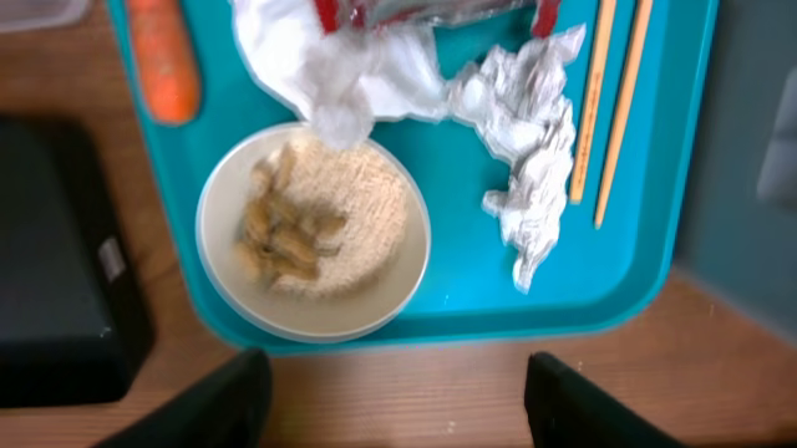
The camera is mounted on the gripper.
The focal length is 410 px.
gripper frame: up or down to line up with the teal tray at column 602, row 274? down
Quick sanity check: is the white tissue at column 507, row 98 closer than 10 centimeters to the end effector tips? no
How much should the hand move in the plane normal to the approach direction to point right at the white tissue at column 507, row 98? right: 5.7 centimeters and up: 3.8 centimeters
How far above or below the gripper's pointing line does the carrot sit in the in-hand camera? up: 4.6 centimeters
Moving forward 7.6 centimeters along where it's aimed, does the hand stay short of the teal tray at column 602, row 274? yes
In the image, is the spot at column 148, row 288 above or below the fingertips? above
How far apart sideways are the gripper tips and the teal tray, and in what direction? right: 13.5 centimeters
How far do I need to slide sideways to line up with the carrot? left: 11.4 centimeters
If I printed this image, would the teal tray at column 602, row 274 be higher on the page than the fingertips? yes
